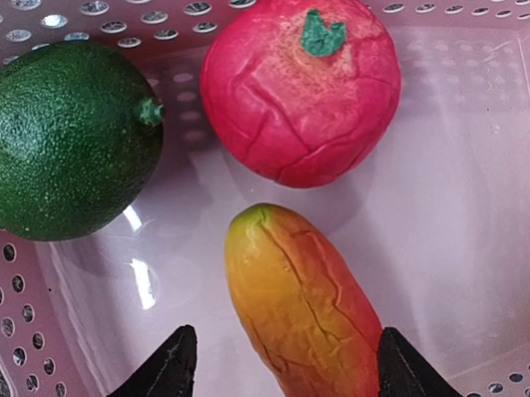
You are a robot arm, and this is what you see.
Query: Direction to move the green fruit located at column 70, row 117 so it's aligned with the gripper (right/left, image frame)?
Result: Right
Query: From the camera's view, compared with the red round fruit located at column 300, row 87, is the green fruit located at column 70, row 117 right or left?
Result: Left
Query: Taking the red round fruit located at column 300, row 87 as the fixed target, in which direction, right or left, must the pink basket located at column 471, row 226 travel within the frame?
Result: Left
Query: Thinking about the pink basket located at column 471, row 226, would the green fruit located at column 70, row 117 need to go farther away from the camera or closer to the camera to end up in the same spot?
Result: Farther
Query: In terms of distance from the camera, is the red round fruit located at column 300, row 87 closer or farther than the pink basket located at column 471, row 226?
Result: Closer
